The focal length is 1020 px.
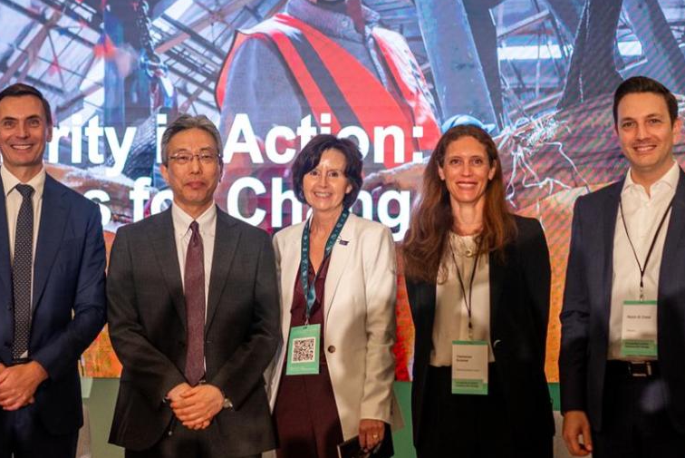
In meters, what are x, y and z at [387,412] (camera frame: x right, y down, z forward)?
(0.14, 0.58, 3.28)

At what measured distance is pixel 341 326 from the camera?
3.27 metres

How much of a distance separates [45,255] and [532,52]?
89.3 inches

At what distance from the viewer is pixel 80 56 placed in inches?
178

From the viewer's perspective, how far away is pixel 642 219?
305 centimetres

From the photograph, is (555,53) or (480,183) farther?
(555,53)

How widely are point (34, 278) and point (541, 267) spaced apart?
5.21 ft

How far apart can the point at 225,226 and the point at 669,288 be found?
1.36 meters

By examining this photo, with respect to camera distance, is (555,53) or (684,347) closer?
(684,347)

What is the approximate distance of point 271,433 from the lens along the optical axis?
3.18 m

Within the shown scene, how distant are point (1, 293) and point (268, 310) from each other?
2.75 feet

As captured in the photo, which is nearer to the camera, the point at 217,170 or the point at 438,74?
the point at 217,170

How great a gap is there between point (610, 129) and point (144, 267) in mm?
2202

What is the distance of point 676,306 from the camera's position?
2.90m

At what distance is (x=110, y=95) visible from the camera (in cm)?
451

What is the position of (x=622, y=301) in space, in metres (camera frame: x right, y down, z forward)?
(0.81, 0.21, 3.00)

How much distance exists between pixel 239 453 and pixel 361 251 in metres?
0.76

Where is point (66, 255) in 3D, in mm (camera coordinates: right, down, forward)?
(-887, 85, 3263)

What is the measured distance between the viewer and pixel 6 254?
3.21 metres

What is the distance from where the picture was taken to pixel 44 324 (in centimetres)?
320

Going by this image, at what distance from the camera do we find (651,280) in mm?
2996
